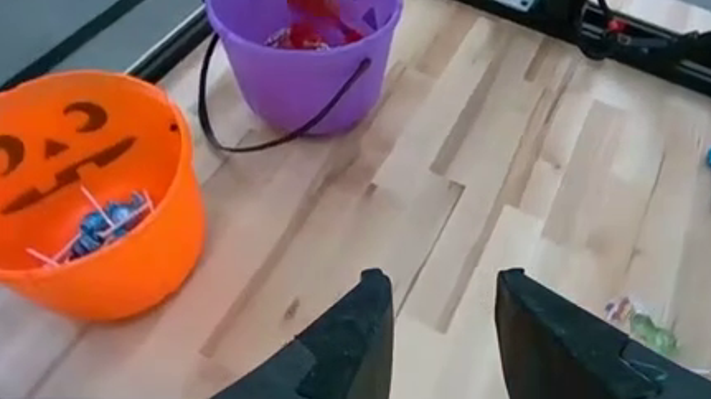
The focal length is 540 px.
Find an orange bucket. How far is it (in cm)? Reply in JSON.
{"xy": [80, 136], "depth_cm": 45.6}
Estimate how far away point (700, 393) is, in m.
0.059
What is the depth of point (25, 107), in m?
0.412
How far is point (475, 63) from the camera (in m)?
0.658
